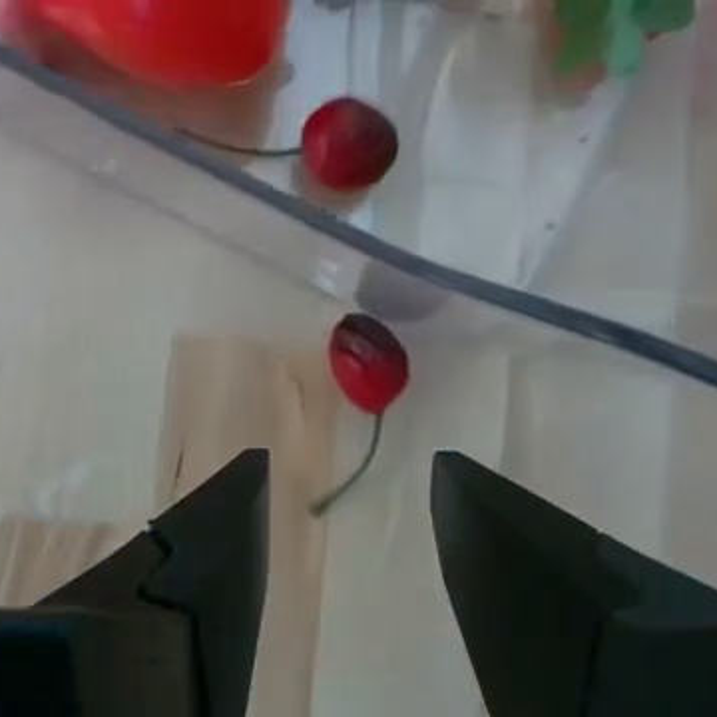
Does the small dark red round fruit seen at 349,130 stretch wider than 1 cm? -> Yes
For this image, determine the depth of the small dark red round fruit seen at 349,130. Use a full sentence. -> The estimated depth of the small dark red round fruit seen at 349,130 from the camera is 16.2 cm.
